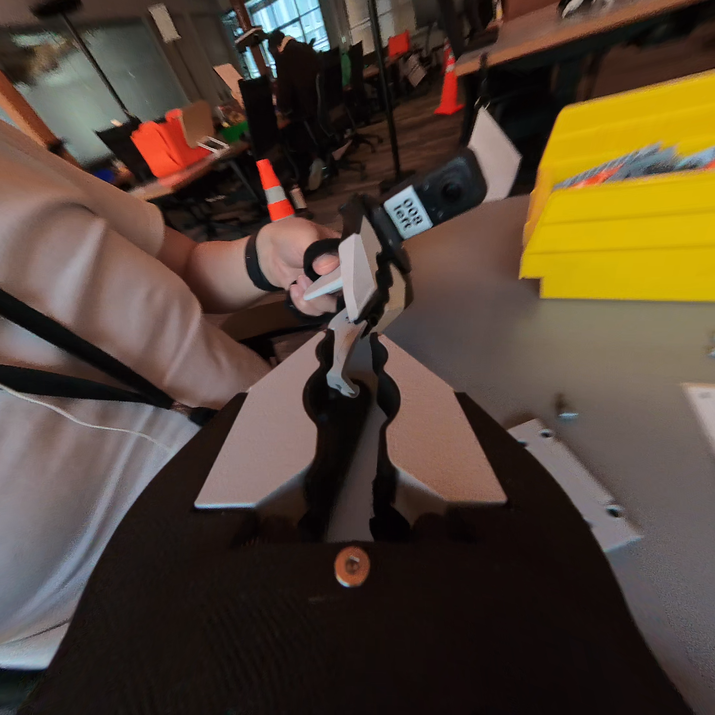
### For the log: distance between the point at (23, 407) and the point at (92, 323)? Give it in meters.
Around 0.071 m

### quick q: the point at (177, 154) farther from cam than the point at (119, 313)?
Yep

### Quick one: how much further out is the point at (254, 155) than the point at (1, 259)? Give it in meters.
Around 1.812 m

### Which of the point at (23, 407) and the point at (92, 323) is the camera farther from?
The point at (92, 323)

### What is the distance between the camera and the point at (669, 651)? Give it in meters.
Around 0.123 m

